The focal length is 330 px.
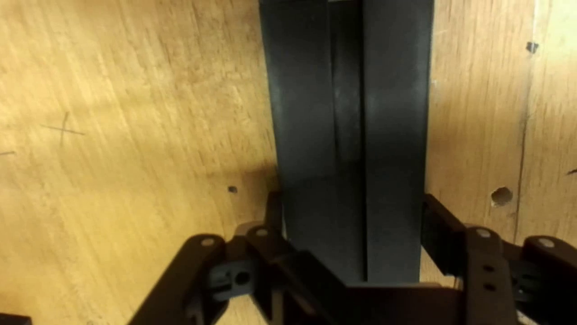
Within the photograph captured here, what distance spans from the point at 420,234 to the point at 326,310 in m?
0.099

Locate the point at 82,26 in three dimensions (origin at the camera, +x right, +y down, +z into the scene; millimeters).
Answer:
(-88, -58, 140)

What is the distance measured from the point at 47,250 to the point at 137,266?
5.0 centimetres

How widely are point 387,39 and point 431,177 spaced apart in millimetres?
71

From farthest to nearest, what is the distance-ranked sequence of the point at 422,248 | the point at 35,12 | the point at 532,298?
the point at 422,248, the point at 35,12, the point at 532,298

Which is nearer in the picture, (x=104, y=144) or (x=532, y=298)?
(x=532, y=298)

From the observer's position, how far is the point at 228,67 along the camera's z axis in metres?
0.144

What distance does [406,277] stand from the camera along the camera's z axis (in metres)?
0.168

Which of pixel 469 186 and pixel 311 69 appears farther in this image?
pixel 469 186

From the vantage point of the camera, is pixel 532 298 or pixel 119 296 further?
pixel 119 296

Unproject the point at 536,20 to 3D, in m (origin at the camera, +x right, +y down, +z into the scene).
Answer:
(0.099, -0.058, 0.134)

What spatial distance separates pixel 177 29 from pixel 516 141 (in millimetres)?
159

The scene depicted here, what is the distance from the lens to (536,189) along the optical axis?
0.530ft

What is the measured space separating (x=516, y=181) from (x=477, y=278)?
0.096 m

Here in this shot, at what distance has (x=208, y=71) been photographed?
0.477 feet

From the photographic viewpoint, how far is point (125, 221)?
0.175 metres

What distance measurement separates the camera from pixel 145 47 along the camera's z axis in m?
0.142

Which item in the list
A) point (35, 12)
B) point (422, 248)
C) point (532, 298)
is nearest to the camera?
point (532, 298)

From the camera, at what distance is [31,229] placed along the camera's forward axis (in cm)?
17.8

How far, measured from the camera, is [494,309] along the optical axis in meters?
0.075

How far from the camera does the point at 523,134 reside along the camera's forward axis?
0.496 ft

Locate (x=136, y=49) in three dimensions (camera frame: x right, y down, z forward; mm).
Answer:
(-66, -50, 143)

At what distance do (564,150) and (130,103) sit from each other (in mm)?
202
